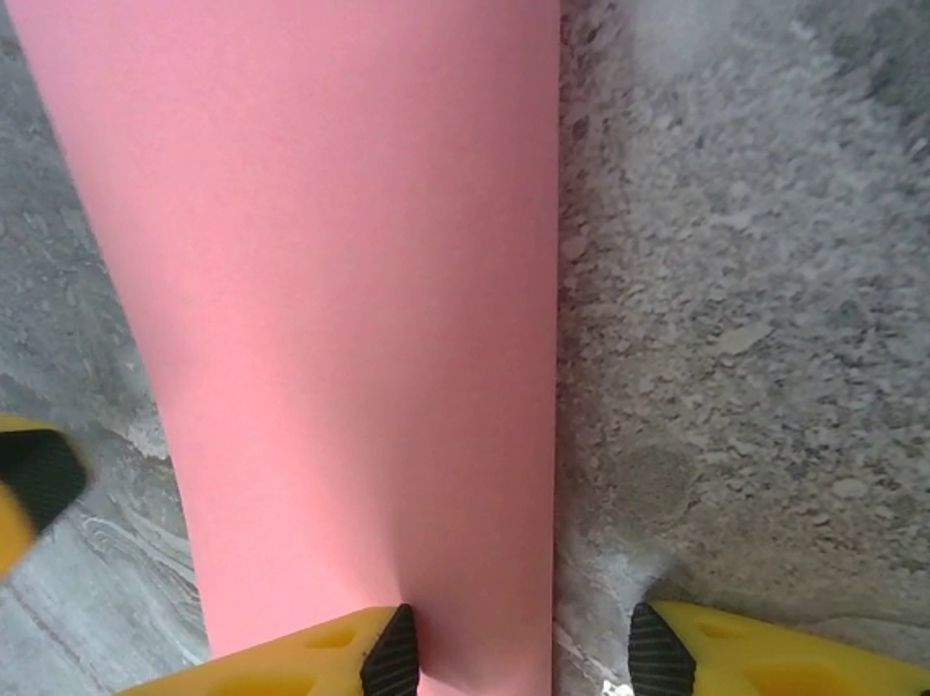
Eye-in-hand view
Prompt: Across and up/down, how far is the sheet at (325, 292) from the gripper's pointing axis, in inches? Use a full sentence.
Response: The alignment correction needed for the sheet at (325, 292) in the end effector's frame is 1.2 inches to the left and 1.7 inches up.

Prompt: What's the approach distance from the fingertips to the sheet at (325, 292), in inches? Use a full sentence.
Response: Measured along the approach axis, the fingertips are short of the sheet at (325, 292) by 1.0 inches.

